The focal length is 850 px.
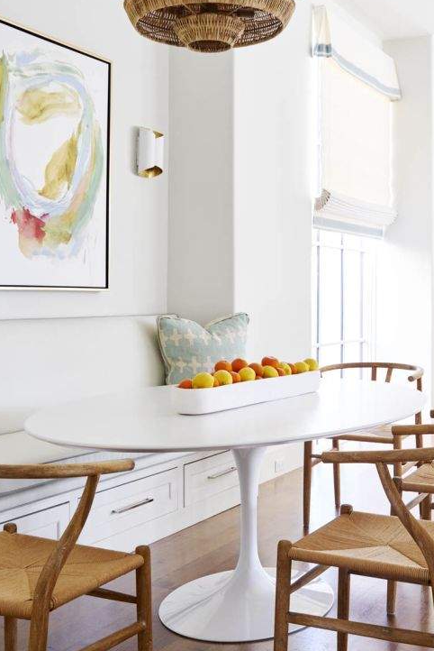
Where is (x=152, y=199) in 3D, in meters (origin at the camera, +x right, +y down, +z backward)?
(-0.33, -0.65, -4.39)

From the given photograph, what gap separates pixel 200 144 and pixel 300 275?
1061mm

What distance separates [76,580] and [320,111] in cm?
408

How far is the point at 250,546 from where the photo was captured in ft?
9.35

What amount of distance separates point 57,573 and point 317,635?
47.4 inches

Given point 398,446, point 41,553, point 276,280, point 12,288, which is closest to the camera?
point 41,553

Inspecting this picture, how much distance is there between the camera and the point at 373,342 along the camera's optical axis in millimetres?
6517

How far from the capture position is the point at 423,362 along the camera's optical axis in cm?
636

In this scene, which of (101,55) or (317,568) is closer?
(317,568)

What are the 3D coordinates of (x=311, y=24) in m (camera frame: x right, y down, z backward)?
(0.58, -1.86, -5.16)

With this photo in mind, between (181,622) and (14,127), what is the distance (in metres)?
1.97

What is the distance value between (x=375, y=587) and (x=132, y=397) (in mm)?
1089

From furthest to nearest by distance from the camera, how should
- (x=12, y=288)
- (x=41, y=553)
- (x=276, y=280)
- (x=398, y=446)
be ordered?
(x=276, y=280) > (x=12, y=288) > (x=398, y=446) > (x=41, y=553)

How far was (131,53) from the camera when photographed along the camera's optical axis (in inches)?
165

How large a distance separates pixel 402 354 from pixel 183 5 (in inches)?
178

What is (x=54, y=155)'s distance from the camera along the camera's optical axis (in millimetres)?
3619

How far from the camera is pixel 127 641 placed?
2619 mm

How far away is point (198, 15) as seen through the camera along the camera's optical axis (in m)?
2.35

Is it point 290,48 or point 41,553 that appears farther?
point 290,48

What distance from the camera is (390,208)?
6389 millimetres

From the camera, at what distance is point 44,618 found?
1720 millimetres

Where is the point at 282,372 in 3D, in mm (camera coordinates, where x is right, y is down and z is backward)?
(217, 156, -2838)

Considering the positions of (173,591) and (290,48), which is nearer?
(173,591)
